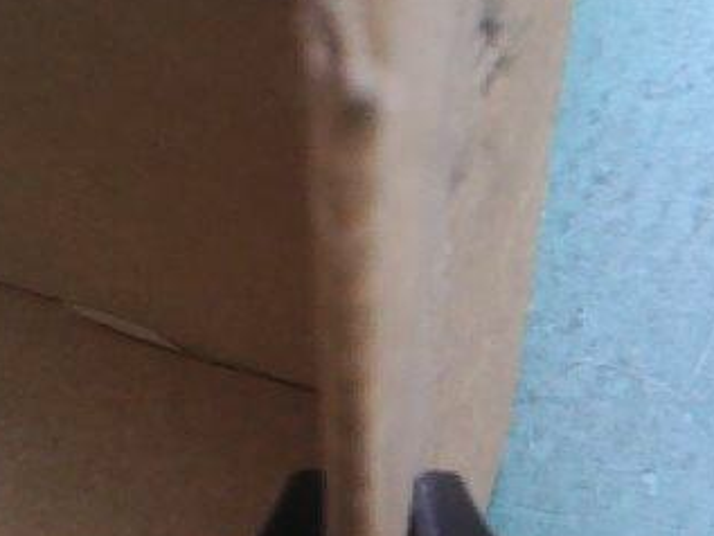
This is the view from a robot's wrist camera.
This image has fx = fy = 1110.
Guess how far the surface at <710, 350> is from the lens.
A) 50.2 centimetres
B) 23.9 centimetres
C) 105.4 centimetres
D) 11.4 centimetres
B) 23.9 centimetres
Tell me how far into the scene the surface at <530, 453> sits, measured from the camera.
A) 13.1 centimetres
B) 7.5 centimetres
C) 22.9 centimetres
C) 22.9 centimetres
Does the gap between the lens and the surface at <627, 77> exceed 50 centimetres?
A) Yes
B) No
B) No
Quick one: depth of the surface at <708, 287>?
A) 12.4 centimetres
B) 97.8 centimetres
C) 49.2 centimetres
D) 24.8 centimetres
D) 24.8 centimetres
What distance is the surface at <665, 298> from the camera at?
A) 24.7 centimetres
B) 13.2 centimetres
A) 24.7 centimetres
